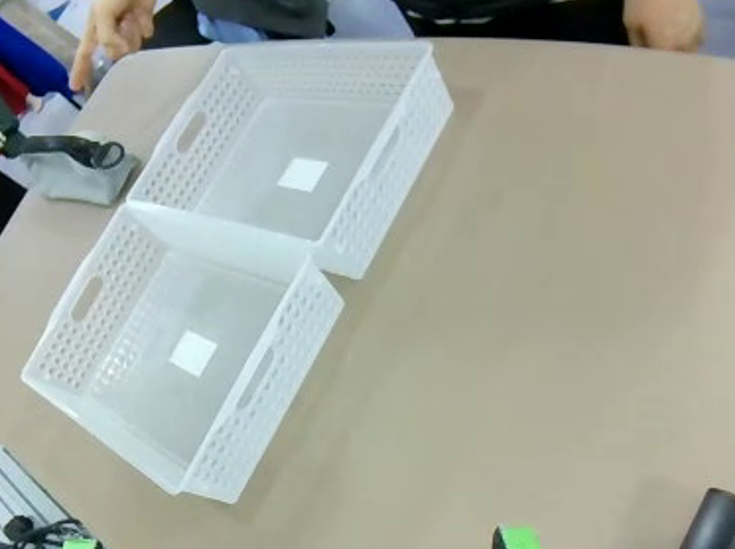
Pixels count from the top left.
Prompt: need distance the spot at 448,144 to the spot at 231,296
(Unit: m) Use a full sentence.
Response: Measured in 3D, the distance from the spot at 448,144 to the spot at 231,296 is 0.246 meters.

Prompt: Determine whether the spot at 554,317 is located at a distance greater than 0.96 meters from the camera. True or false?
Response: False.

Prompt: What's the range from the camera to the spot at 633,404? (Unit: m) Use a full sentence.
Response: The spot at 633,404 appears at a camera distance of 0.439 meters.

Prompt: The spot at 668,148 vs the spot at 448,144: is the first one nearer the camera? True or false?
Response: True.

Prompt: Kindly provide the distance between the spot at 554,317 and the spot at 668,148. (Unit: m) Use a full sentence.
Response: The spot at 668,148 lies at a distance from the spot at 554,317 of about 0.166 meters.

